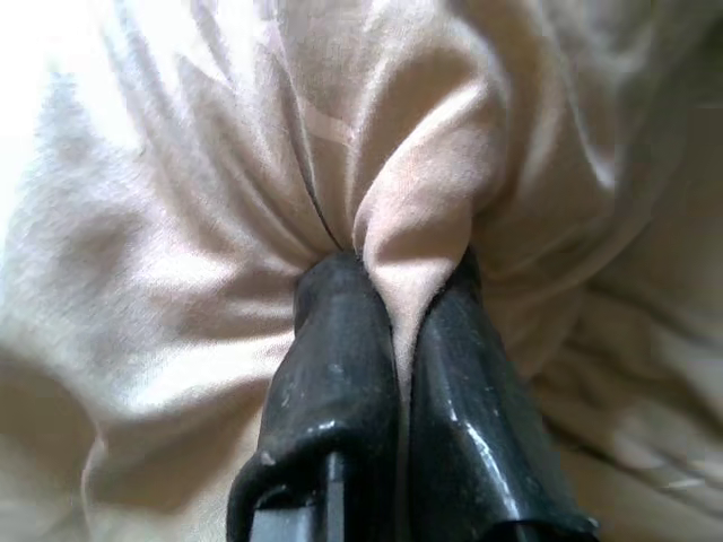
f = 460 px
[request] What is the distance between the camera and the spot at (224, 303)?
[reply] The distance between the lens and the spot at (224, 303) is 8.9 centimetres.
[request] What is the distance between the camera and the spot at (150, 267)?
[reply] The distance between the lens and the spot at (150, 267) is 8.8 centimetres.
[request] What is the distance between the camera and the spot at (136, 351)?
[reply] The distance between the lens and the spot at (136, 351) is 8.8 centimetres.
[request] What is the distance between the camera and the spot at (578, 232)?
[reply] The distance between the lens and the spot at (578, 232) is 8.6 centimetres.
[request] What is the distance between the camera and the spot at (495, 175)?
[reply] The distance between the lens and the spot at (495, 175) is 6.8 centimetres.
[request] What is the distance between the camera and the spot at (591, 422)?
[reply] The distance between the lens and the spot at (591, 422) is 11.9 centimetres.
